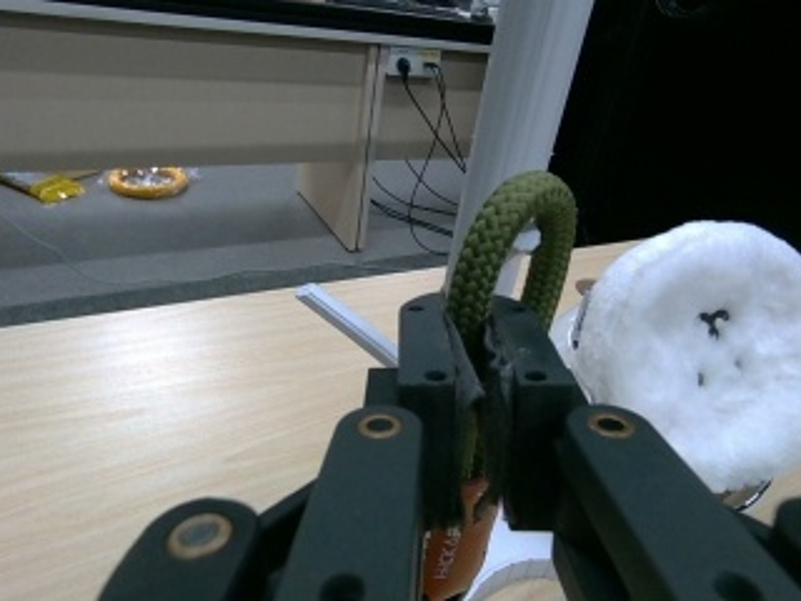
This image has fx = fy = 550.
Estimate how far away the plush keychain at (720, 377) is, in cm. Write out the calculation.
True span ≈ 13.0 cm
Edges: (651, 238), (771, 477)
Span in pixels = √((771 − 651)² + (477 − 238)²) = 267 px
Distance = focal length × true span ÷ span in pixels = 550 × 13.0 ÷ 267 = 26.8 cm
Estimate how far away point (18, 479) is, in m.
0.27
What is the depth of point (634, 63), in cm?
127.4
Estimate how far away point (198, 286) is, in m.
1.50
